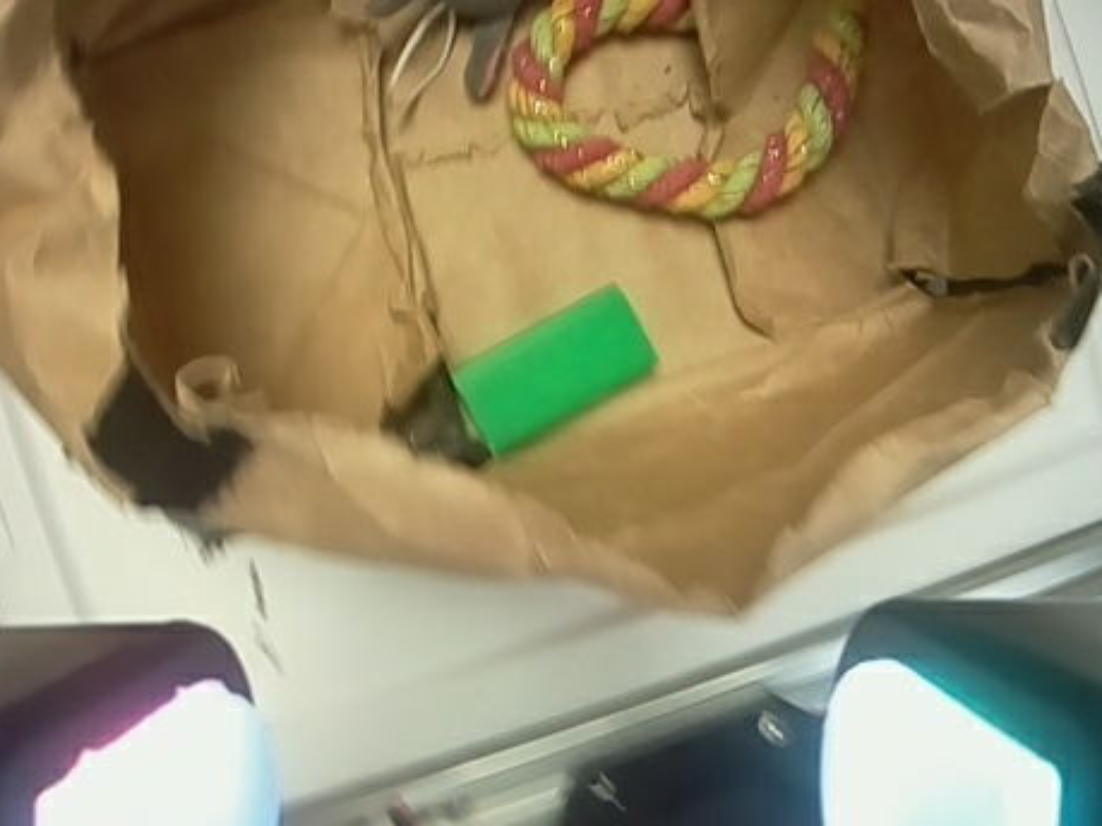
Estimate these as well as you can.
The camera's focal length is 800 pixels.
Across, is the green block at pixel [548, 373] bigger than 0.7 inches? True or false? True.
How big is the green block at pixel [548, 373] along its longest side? 6.1 centimeters.
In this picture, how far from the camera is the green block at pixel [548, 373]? 25.1 centimeters.
